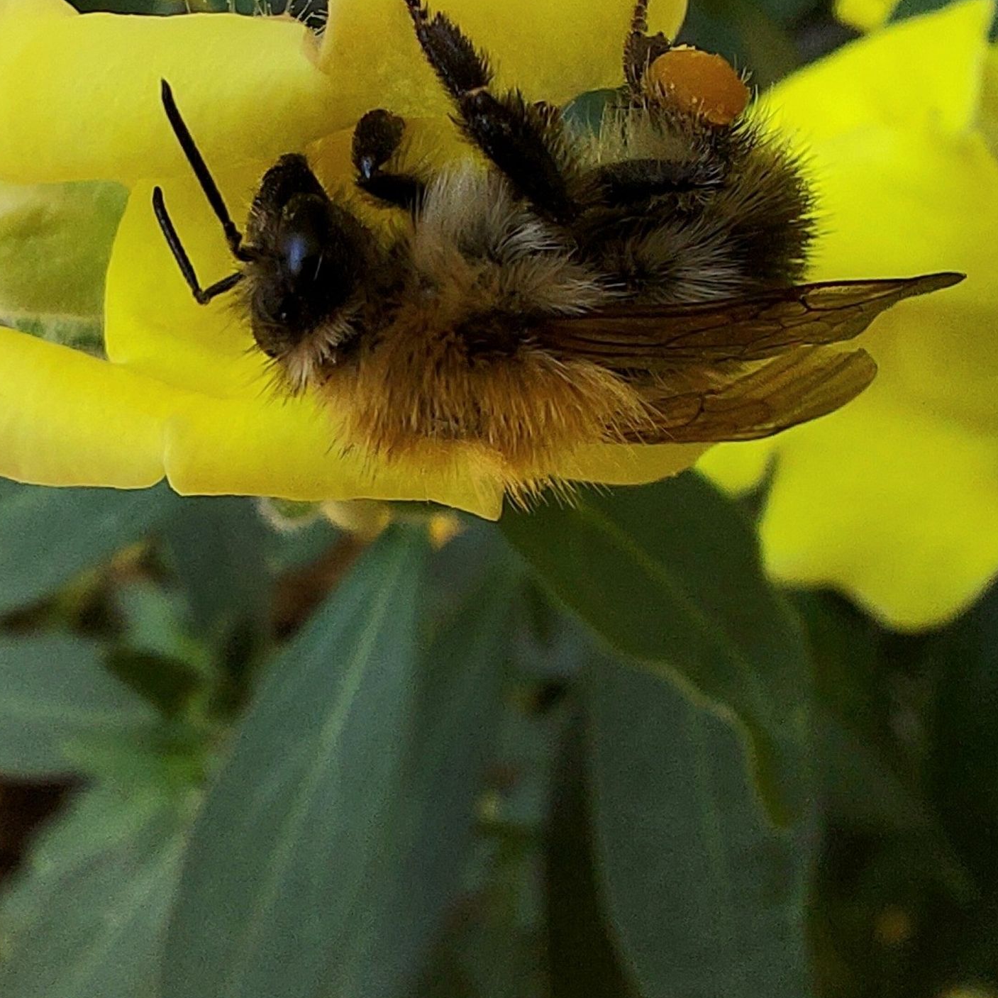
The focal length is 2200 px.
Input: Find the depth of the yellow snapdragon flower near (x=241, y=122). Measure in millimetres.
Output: 52 millimetres
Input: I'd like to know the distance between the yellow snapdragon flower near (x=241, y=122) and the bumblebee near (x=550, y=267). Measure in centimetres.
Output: 1.0 centimetres
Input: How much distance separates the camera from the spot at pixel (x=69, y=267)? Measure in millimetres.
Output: 60 millimetres
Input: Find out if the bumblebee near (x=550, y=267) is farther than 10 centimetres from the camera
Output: No
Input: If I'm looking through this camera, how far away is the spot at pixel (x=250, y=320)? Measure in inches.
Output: 2.2 inches
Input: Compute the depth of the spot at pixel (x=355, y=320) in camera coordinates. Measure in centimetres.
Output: 5.7 centimetres
